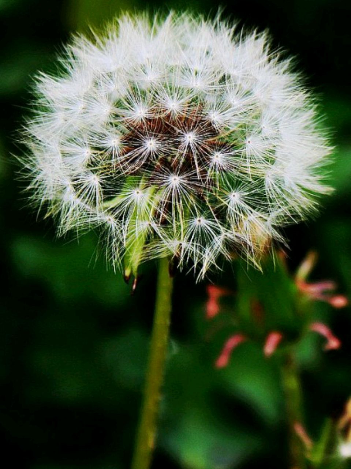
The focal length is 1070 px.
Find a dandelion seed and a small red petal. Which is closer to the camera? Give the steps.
Dandelion seed: pixel (176, 142), depth ~ 15.4 cm
Small red petal: pixel (229, 350), depth ~ 17.4 cm
Compare the depths: 15.4 < 17.4
Closer to the camera: dandelion seed
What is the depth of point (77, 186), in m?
0.160
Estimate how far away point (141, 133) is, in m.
0.156
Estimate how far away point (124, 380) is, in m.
0.223
